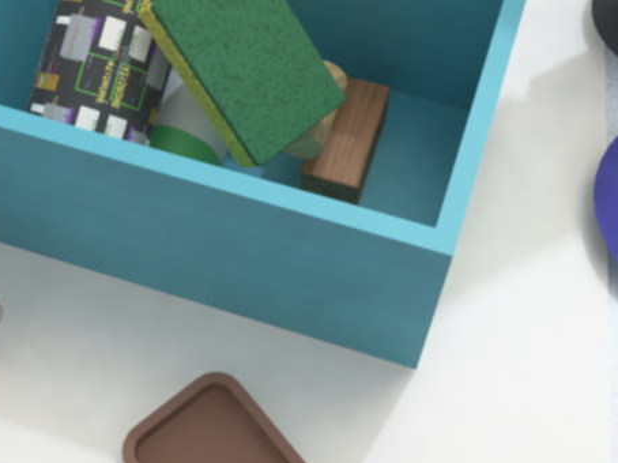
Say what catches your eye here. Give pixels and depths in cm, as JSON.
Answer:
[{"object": "sponge", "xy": [244, 56], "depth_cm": 53.6}, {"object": "block", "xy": [349, 145], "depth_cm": 61.6}]

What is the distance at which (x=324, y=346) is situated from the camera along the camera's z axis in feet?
1.971

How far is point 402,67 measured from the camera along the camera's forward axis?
25.63 inches

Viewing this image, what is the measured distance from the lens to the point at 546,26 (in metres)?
0.705

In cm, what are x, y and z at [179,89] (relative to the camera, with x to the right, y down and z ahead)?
(-8.2, -9.0, 61.3)

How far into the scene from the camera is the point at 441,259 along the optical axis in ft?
1.469

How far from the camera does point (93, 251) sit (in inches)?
23.21

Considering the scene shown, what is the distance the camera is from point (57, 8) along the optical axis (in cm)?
55.9

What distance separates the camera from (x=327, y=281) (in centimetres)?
51.4

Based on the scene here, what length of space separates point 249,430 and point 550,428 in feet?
0.587

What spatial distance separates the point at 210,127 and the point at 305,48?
91 millimetres

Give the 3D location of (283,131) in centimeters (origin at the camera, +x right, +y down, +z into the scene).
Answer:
(-1.4, -5.6, 54.7)

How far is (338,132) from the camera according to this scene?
2.035 ft
